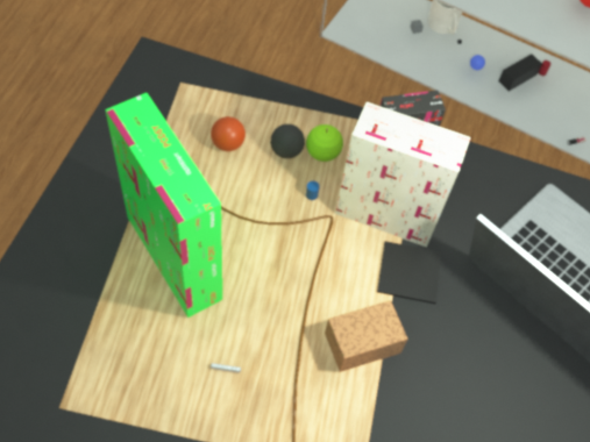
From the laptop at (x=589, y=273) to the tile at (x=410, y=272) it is 1 foot.
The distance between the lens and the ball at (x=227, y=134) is 4 feet.
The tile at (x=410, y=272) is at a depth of 4 feet.
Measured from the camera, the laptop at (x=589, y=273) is 4 feet away.
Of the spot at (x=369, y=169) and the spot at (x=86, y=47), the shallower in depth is the spot at (x=369, y=169).
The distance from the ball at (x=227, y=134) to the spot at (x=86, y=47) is 4 feet.
